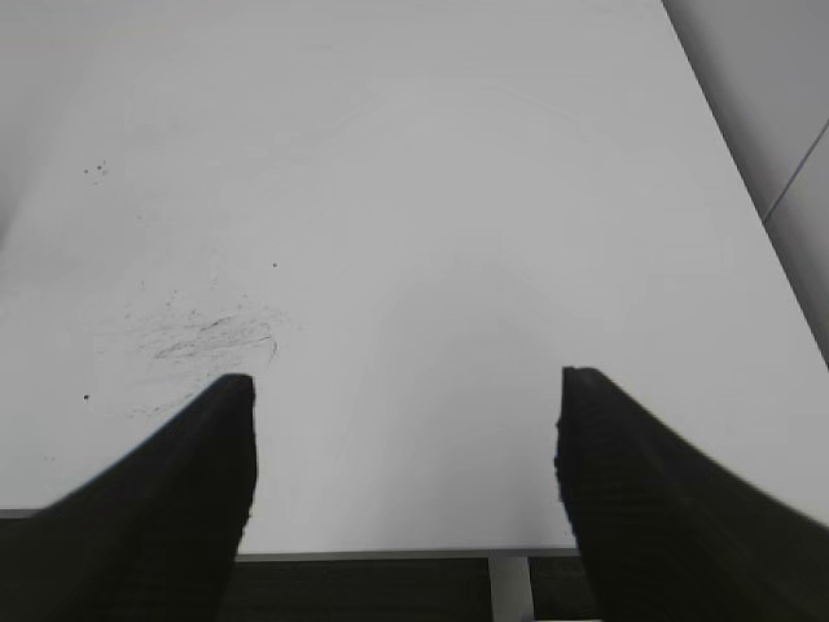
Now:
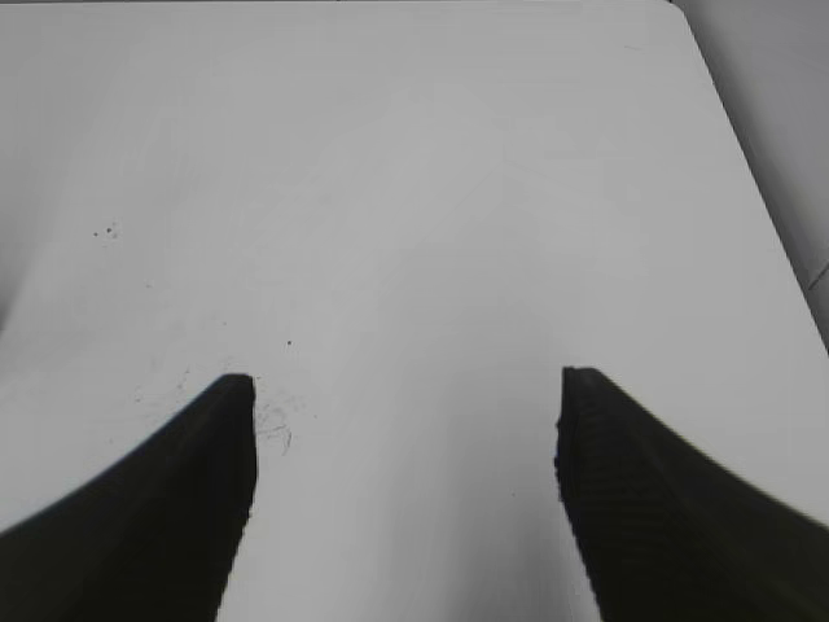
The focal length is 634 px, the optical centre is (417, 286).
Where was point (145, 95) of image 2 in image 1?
[134, 48]
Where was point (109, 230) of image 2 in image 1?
[99, 167]
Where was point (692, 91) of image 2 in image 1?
[660, 45]
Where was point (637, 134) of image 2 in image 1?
[608, 82]
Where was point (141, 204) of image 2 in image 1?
[131, 144]
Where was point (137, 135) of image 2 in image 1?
[127, 83]
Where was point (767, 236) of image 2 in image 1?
[730, 170]
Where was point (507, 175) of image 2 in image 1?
[484, 119]
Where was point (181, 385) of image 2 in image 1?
[170, 303]
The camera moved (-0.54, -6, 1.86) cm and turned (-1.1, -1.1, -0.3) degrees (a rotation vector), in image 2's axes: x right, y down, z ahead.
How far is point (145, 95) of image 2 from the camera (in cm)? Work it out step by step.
In image 1: (134, 48)
Lens distortion: small
Corrected for the turn = (134, 48) rotated by (1.1, 1.1, 0.3) degrees = (148, 35)
Disparity in y = 35 − 95 = -60 px
Pixels from centre = 35 − 286 = -251 px
Depth = (focal length × move down − pixels from centre × move ahead) / disparity = (634 × (-6) − (-251) × 1.86) / (-60) = (-3804 − (-466.86)) / (-60) = -3337.14 / (-60) = 55.6 cm
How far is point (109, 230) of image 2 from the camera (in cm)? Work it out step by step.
In image 1: (99, 167)
Lens distortion: small
Corrected for the turn = (99, 167) rotated by (1.1, 1.1, 0.3) degrees = (114, 154)
Disparity in y = 154 − 230 = -76 px
Pixels from centre = 154 − 286 = -132 px
Depth = (focal length × move down − pixels from centre × move ahead) / disparity = (634 × (-6) − (-132) × 1.86) / (-76) = (-3804 − (-245.52)) / (-76) = -3558.48 / (-76) = 46.8 cm
